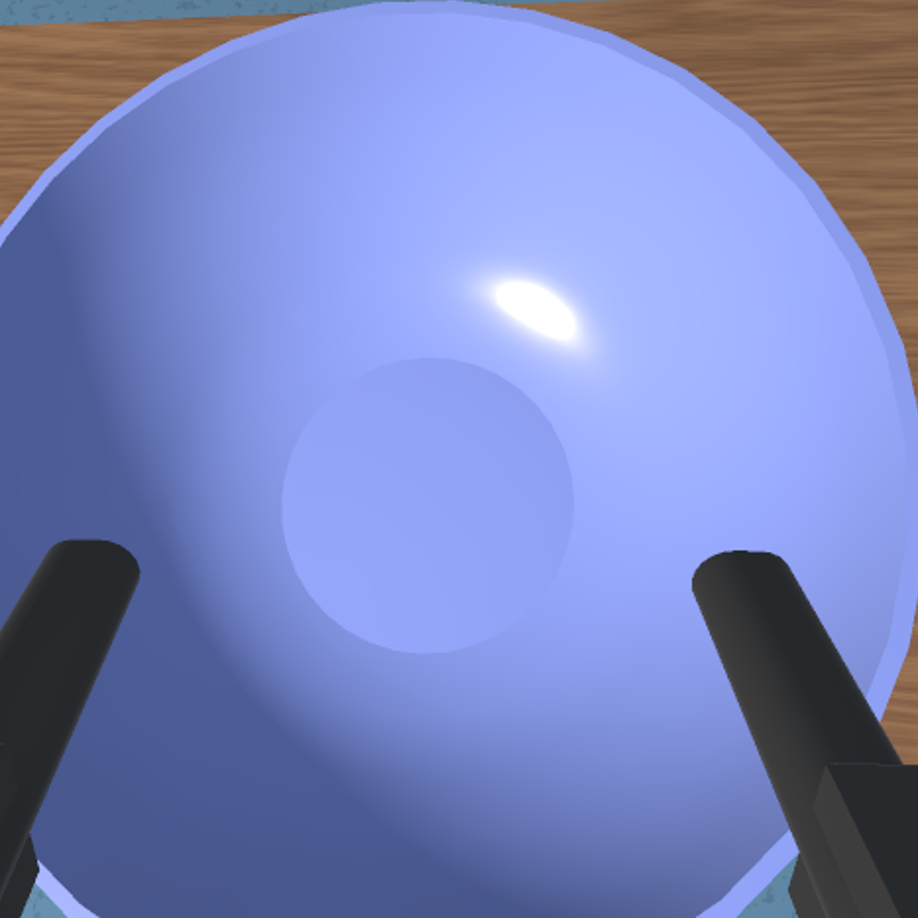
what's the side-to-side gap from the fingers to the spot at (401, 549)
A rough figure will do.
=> 3 millimetres to the left
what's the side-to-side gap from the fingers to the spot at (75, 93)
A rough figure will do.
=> 113 millimetres to the left
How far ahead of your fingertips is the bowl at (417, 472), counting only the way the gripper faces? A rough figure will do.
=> 104 millimetres
